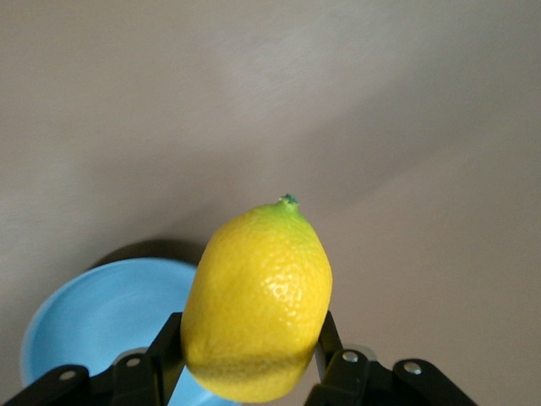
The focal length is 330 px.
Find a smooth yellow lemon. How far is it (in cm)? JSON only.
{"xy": [258, 305], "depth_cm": 11.8}
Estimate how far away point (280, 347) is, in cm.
11.9
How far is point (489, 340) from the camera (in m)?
0.392
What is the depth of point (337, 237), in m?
0.331
